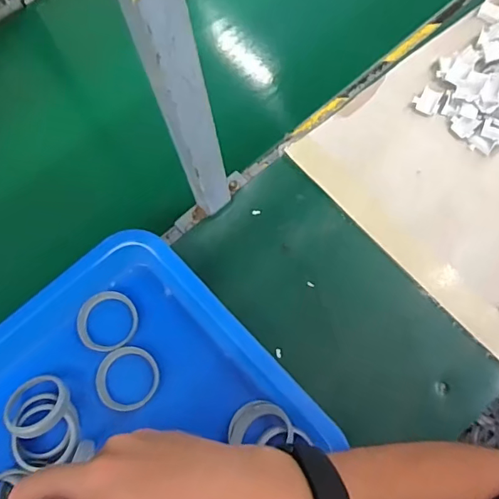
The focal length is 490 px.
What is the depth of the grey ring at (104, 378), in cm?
47.4
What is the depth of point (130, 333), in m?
0.487
